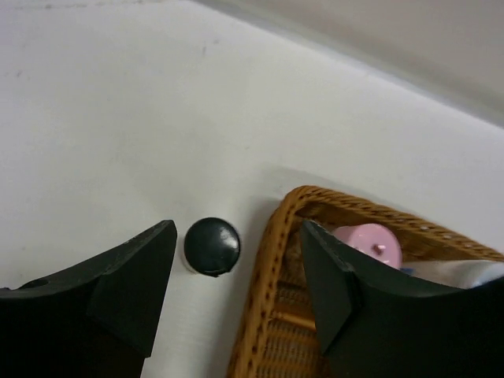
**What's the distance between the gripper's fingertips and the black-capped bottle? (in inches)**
2.8 inches

